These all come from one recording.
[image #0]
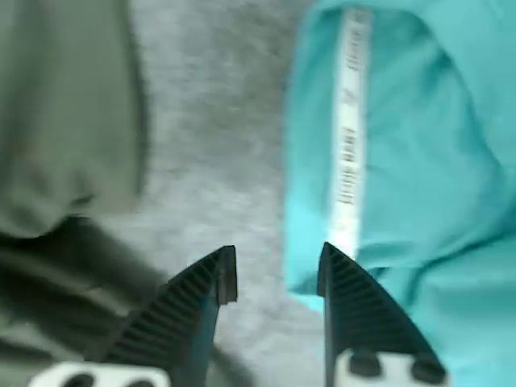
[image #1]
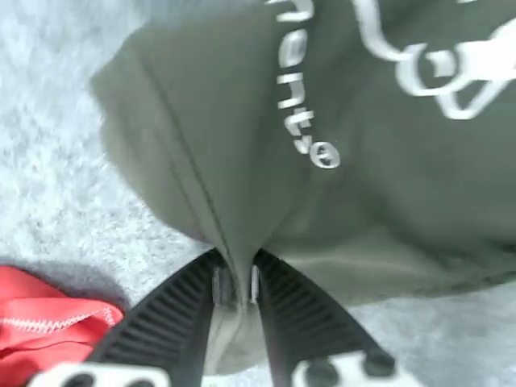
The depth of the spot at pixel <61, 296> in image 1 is 7 inches.
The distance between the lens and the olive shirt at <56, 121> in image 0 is 6 inches.
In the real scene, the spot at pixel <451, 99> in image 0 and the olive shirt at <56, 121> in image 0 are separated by 6 inches, point to point.
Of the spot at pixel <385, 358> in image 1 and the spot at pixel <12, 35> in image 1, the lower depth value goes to the spot at pixel <385, 358> in image 1.
